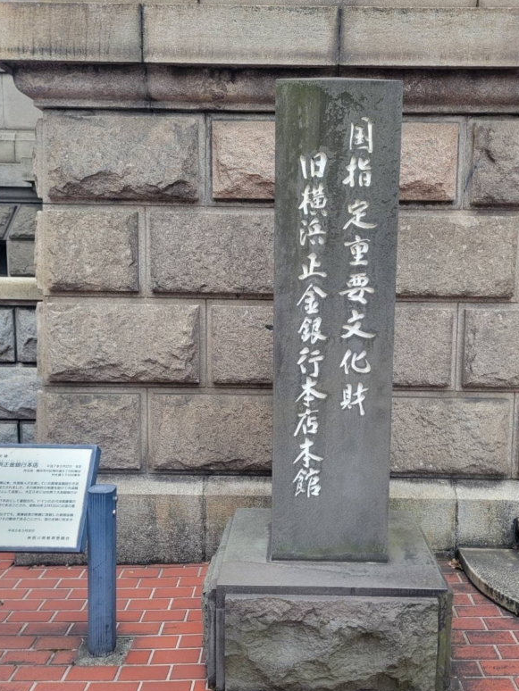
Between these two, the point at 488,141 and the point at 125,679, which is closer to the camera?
the point at 125,679

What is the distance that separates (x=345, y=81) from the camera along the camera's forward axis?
3.34 metres

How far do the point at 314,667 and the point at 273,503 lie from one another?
2.56ft

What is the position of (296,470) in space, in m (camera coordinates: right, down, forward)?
(0.18, 0.61, 3.63)

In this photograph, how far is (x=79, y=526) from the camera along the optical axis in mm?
3656

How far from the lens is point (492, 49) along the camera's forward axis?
4405 millimetres

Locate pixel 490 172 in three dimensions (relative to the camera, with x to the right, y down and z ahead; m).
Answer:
(1.46, -1.09, 4.63)

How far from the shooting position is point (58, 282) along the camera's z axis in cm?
478

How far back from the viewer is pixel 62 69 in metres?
4.56

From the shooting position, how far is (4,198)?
360 inches

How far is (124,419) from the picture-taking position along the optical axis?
4897mm

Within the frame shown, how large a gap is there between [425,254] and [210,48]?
1837 mm

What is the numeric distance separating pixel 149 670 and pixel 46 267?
8.31ft

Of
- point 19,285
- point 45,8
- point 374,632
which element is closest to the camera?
point 374,632

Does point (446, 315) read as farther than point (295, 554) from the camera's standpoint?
Yes

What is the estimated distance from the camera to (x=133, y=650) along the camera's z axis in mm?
3850

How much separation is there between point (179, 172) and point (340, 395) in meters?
1.96

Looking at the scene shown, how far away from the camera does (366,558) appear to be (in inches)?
144

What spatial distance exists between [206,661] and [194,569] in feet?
4.18

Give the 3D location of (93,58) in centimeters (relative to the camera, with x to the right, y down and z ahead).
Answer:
(-100, -173, 447)

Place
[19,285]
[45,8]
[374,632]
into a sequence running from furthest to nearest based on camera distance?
1. [19,285]
2. [45,8]
3. [374,632]

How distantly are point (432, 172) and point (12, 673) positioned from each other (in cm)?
368

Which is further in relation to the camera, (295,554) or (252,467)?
(252,467)
